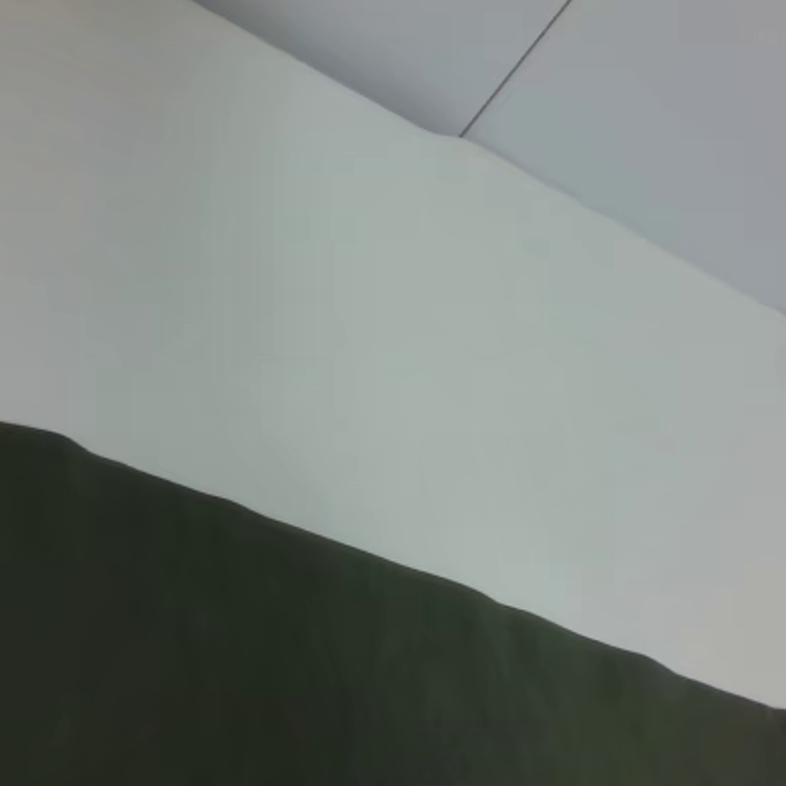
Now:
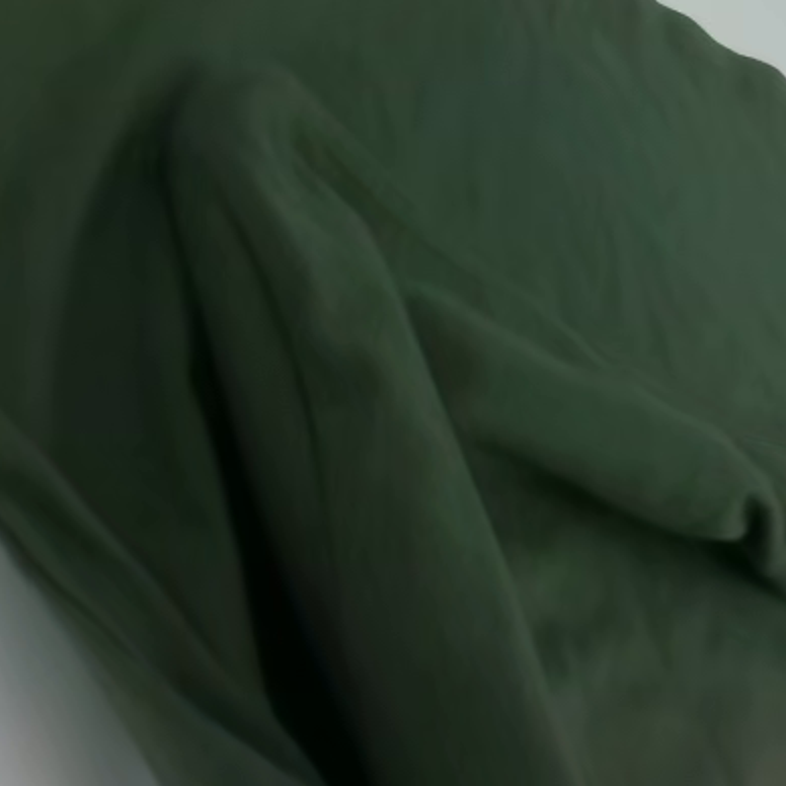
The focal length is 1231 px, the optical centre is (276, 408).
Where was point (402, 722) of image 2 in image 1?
out of view
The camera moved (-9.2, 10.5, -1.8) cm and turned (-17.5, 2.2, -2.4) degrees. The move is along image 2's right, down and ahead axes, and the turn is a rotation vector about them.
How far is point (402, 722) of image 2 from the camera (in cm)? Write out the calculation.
Match in image 1: out of view, so can't triangulate
Depth by eye ≈ 22.9 cm
